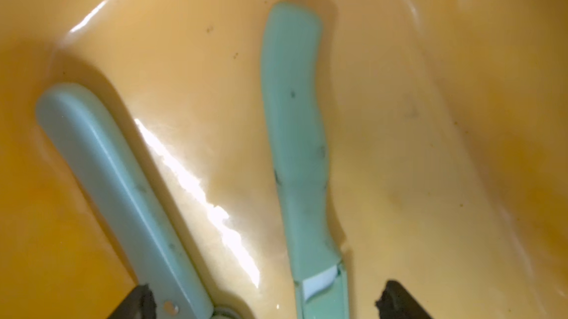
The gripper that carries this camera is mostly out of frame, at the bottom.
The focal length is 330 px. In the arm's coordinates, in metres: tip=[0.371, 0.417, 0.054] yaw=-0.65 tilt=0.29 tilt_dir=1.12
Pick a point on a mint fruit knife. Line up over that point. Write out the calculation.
Mint fruit knife: at (298, 143)
Going straight down, the gripper lands at: (268, 242)
Error right in the image ≈ 0.010 m
Error up in the image ≈ 0.039 m
Image right, in the arm's axes = (cos(yaw), sin(yaw)) = (cos(-0.65), sin(-0.65)) = (0.796, -0.605)
Image up, in the arm's axes = (-sin(yaw), cos(yaw)) = (0.605, 0.796)
Move = error right · image right + error up · image up = 0.010 · (0.796, -0.605) + 0.039 · (0.605, 0.796) = (0.032, 0.025) m
New position = tip + move = (0.371, 0.417) + (0.032, 0.025) = (0.403, 0.442) m
Distance to move = √(0.032² + 0.025²) = 0.041 m
Lined up before moving (within 0.02 m)? 0.041 ≥ 0.02, so no
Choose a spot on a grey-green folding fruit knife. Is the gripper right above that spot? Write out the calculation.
Grey-green folding fruit knife: at (120, 199)
Going straight down, the gripper lands at: (268, 242)
Error right in the image ≈ -0.052 m
Error up in the image ≈ 0.018 m
Image right, in the arm's axes = (cos(yaw), sin(yaw)) = (cos(-0.65), sin(-0.65)) = (0.796, -0.605)
Image up, in the arm's axes = (-sin(yaw), cos(yaw)) = (0.605, 0.796)
Move = error right · image right + error up · image up = -0.052 · (0.796, -0.605) + 0.018 · (0.605, 0.796) = (-0.031, 0.046) m
New position = tip + move = (0.371, 0.417) + (-0.031, 0.046) = (0.340, 0.463) m
Distance to move = √((-0.031)² + 0.046²) = 0.055 m
Lined up (within 0.02 m)? 0.055 ≥ 0.02, so no
